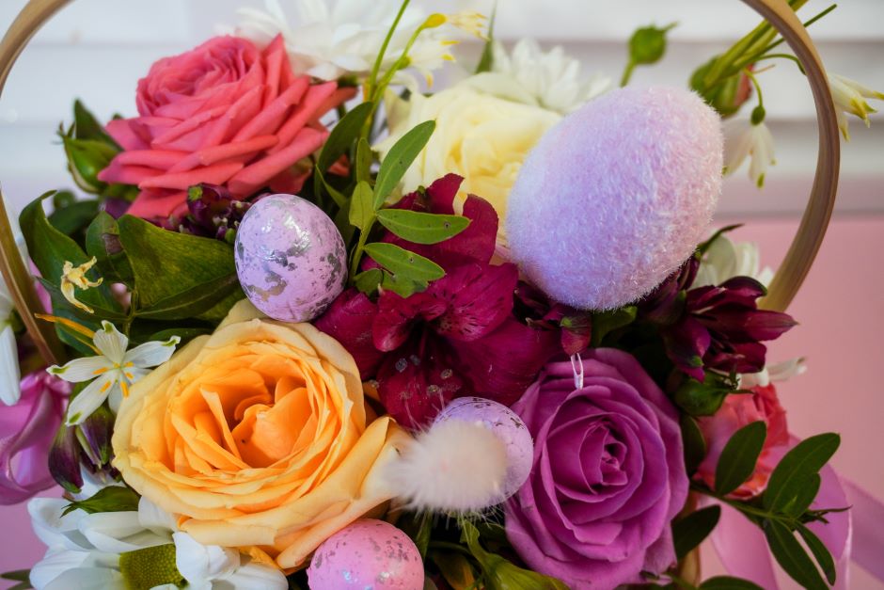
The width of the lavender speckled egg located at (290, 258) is 3 cm.
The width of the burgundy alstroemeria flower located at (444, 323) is 6 cm.
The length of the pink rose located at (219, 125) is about 8 cm.
